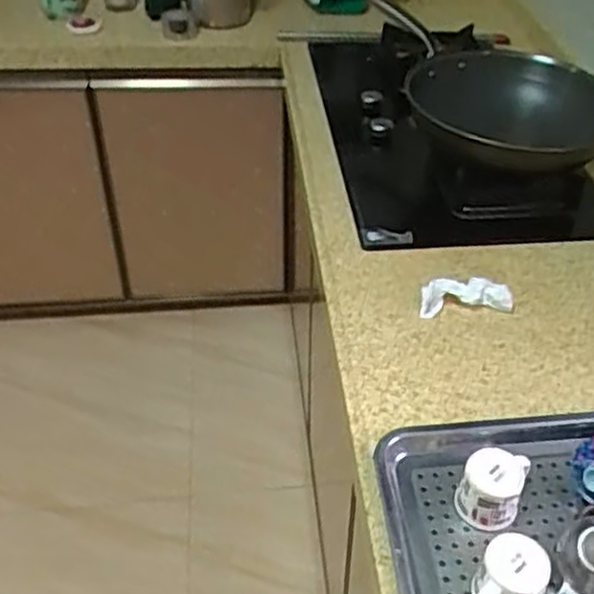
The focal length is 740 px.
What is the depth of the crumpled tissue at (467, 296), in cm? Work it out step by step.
Edge pixels: (419, 302), (512, 294)
Physical span ≈ 12.2 cm
Span in the image = √((512 − 419)² + (302 − 294)²) = 93 px
Distance = focal length × physical span / span in the image = 740 × 12.2 / 93 = 97.1 cm
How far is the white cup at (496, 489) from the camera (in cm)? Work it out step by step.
Edge pixels: (502, 449), (478, 529)
Physical span ≈ 7.8 cm
Span in the image = √((502 − 478)² + (529 − 449)²) = 84 px
Distance = focal length × physical span / span in the image = 740 × 7.8 / 84 = 68.7 cm
